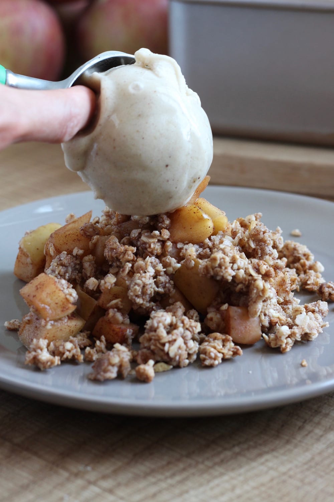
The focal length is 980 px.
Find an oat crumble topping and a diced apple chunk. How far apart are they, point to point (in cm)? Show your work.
Oat crumble topping: pixel (169, 337), depth ~ 34.6 cm
Diced apple chunk: pixel (49, 328), depth ~ 36.0 cm
Offset across the image ~ 4.4 cm
Depth offset = 36.0 - 34.6 = 1.4 cm
Distance = sqrt(offset across the image**2 + depth offset**2) = sqrt(4.4**2 + 1.4**2) = 4.6 cm
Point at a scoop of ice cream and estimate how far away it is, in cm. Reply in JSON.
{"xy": [143, 137], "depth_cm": 35.2}
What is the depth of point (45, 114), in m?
0.325
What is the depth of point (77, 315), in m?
0.376
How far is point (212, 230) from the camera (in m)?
0.385
